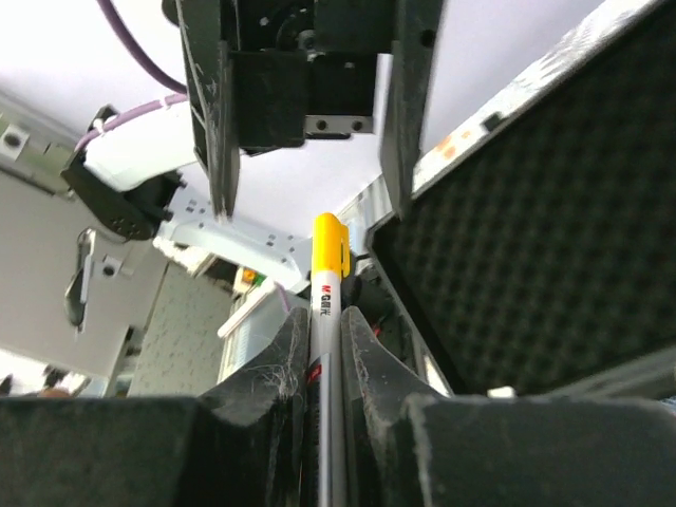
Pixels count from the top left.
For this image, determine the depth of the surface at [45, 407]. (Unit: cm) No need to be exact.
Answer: 3
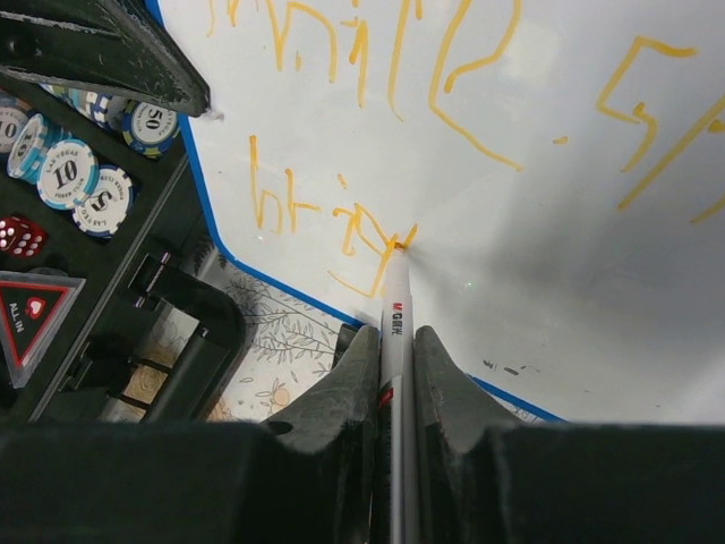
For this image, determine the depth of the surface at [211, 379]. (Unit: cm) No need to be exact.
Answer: 28
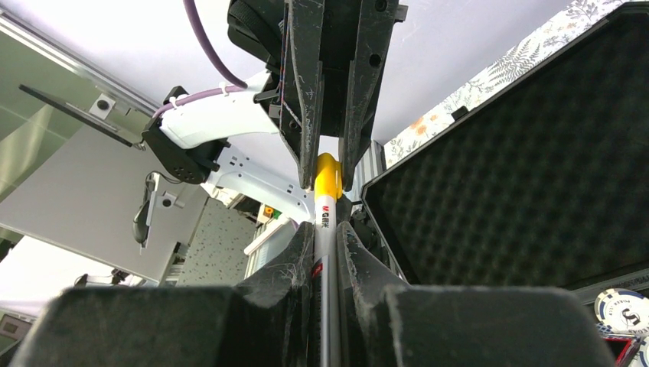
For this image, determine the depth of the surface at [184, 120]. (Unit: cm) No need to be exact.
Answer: 44
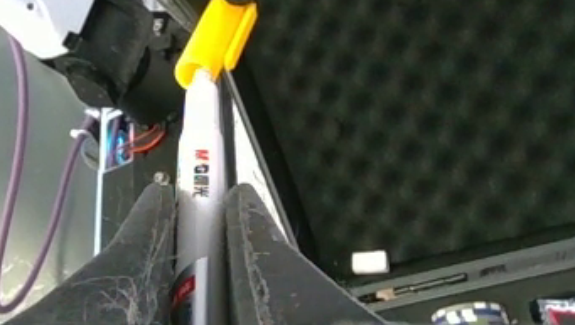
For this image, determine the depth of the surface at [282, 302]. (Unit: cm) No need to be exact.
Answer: 9
